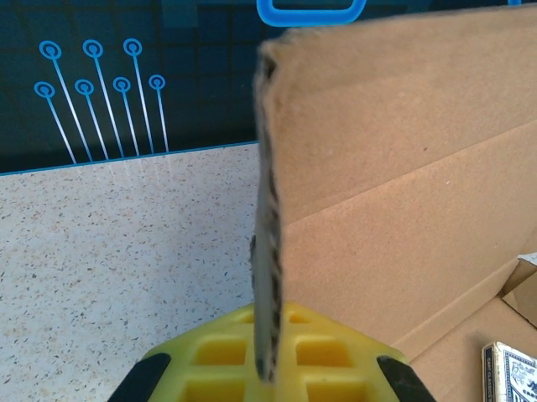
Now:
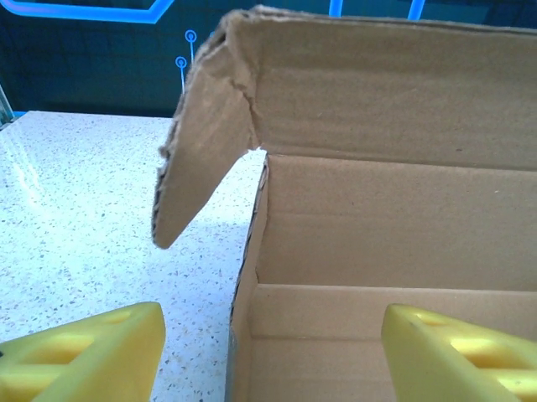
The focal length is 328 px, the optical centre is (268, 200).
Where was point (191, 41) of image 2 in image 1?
[54, 58]
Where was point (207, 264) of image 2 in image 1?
out of view
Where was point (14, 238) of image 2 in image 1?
out of view
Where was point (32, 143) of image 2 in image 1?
out of view
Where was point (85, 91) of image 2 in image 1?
out of view
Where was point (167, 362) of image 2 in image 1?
out of view
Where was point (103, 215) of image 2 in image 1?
out of view
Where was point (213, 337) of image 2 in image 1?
out of view
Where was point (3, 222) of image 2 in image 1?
out of view
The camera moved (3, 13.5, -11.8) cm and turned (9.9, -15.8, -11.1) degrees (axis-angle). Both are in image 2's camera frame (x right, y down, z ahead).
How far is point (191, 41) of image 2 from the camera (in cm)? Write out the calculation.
Match in image 1: (54, 58)
Lens distortion: small
With the camera's turn undone = (54, 58) rotated by (-9.9, 15.8, 11.1) degrees = (194, 109)
Shift in y = 109 - 41 = 68 px
Pixels from centre = 109 - 200 = -91 px
Depth = (focal length * move down - pixels from centre * move ahead) / shift = (328 * 13.5 - (-91) * (-11.8)) / 68 = (4428 - 1073.8) / 68 = 3354.2 / 68 = 49.3 cm
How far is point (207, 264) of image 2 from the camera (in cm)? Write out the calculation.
Match in image 1: out of view, so can't triangulate
Estimated depth ≈ 31.2 cm
